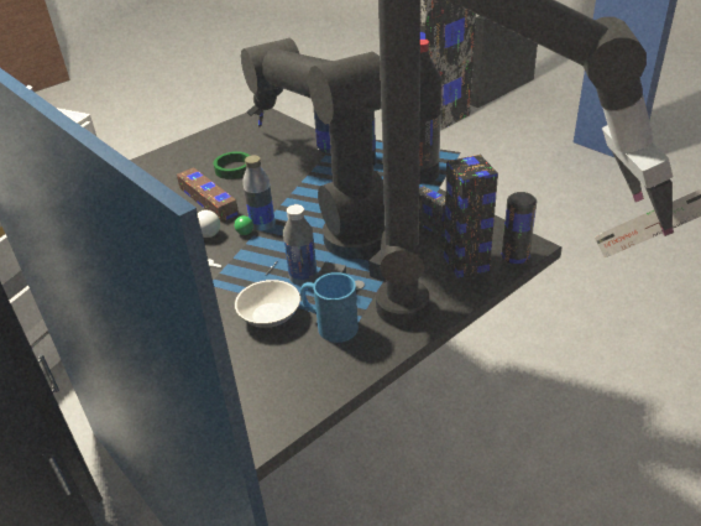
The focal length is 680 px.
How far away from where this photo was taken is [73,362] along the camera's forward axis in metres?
1.69

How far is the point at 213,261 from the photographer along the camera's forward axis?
1362 mm

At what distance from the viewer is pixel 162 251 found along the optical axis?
0.77 meters

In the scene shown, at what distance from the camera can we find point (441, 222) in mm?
1369

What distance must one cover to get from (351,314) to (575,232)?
1817 millimetres

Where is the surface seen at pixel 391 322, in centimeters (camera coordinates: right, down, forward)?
(7.1, 10.3, 119.0)

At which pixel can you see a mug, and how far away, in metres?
[334, 312], 1.126 metres

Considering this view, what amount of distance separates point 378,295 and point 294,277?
176 mm

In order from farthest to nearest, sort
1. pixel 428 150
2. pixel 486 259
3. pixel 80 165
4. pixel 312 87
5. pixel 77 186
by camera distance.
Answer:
pixel 428 150 → pixel 486 259 → pixel 312 87 → pixel 77 186 → pixel 80 165

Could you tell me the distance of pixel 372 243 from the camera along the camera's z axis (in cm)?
133.4

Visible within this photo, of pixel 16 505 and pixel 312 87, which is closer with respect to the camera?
pixel 312 87

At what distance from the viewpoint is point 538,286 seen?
2.47 meters

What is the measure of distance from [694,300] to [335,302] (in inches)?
68.60

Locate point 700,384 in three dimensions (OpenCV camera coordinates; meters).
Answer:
(1.051, 0.364, 2.077)

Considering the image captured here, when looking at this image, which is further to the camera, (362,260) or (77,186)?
(362,260)

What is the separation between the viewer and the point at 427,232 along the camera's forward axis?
4.623ft

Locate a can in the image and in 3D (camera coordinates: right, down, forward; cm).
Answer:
(518, 227), at (30.6, -6.5, 125.3)

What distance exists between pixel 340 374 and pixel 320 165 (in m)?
0.68

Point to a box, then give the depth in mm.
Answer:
(469, 214), 1204 mm

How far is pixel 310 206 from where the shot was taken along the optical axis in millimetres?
1510
